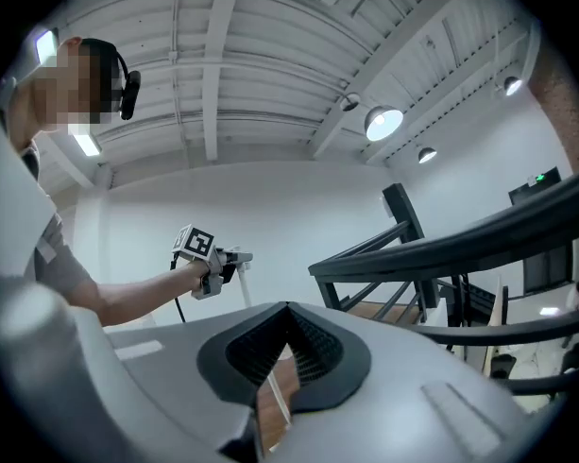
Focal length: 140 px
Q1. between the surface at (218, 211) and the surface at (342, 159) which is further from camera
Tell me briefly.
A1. It's the surface at (342, 159).

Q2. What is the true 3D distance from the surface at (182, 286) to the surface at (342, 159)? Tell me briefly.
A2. I get 3.77 m.

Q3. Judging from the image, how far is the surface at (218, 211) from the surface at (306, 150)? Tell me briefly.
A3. Somewhere around 2.09 m.

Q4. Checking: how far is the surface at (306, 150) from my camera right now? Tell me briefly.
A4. Close to 2.68 m.

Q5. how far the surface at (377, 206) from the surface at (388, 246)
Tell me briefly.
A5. 1.02 m

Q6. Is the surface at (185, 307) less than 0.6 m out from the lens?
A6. no

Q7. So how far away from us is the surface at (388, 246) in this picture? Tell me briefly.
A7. Roughly 2.91 m.

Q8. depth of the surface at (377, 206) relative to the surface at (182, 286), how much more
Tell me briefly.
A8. That's about 2.96 m.

